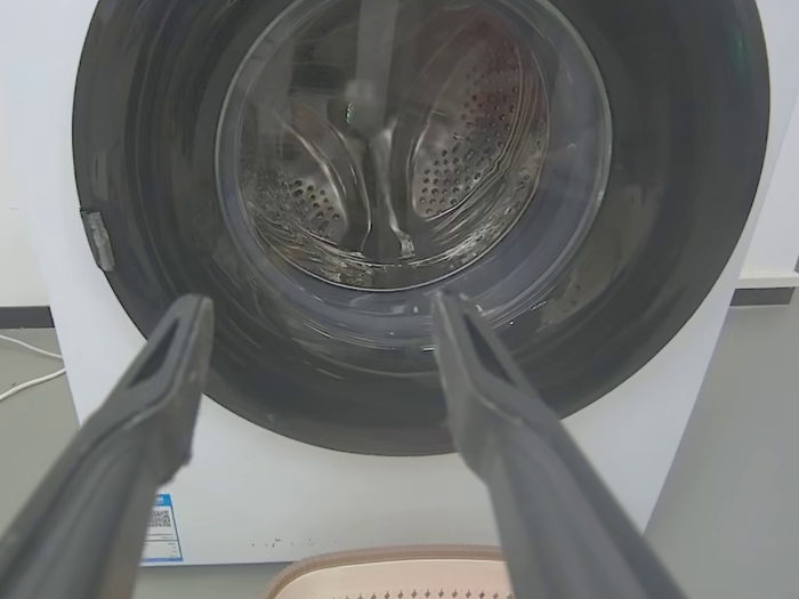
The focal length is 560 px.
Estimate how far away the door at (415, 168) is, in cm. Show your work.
True size ≈ 49.4 cm
Endpoints: (74, 168), (760, 168)
Apparent size = 760 - 74 = 686 px
Distance = focal length * true size / apparent size = 560 * 49.4 / 686 = 40.3 cm
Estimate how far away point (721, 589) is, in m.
0.64
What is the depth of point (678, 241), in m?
0.42
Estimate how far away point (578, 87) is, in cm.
43.4
